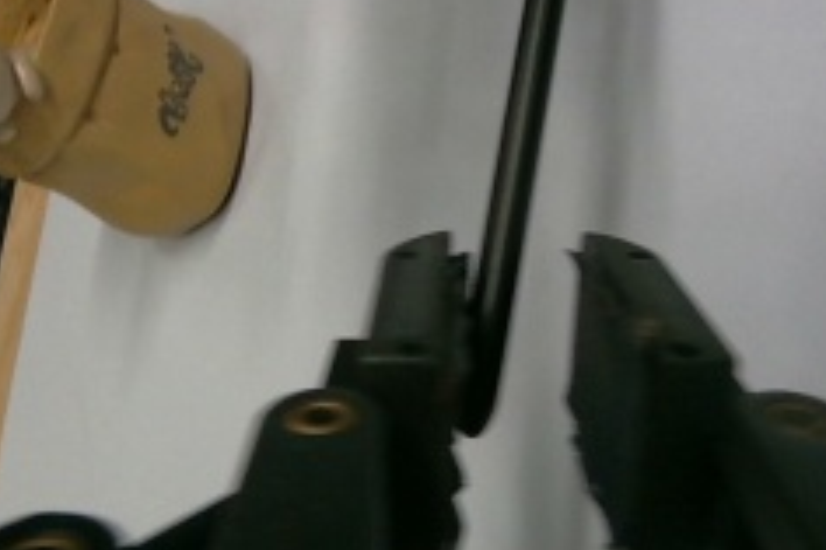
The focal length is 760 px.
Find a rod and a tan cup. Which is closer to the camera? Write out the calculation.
Rod: pixel (491, 296), depth ≈ 11.2 cm
Tan cup: pixel (127, 141), depth ≈ 24.7 cm
Depths: 11.2 < 24.7
Answer: rod
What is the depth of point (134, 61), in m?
0.247
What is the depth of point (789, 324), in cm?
15.0
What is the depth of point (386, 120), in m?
0.237
